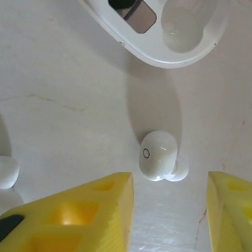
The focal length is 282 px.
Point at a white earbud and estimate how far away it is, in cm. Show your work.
Location: (158, 155)
Edge pixels: (163, 131), (163, 178)
Apparent span = 178 − 131 = 47 px
Physical span ≈ 2.0 cm
Depth = focal length × physical span ÷ apparent span = 282 × 2.0 ÷ 47 = 12.0 cm
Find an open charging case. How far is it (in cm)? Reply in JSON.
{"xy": [147, 51], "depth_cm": 9.2}
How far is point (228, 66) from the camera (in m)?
0.123
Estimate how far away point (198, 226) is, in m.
0.152
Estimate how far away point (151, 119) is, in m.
0.121
